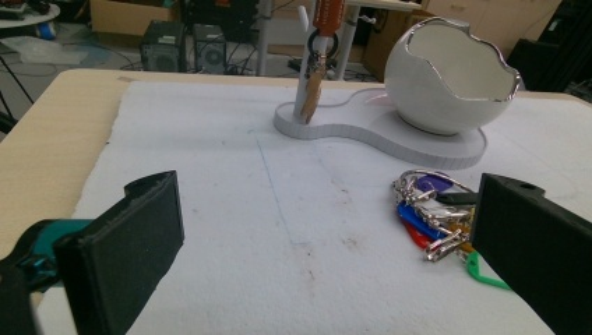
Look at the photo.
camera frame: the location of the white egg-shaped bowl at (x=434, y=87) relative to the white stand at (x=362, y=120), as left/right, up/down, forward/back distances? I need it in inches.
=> right by 2.4, then up by 1.0, then back by 1.8
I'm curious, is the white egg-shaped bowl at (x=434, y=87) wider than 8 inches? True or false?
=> false
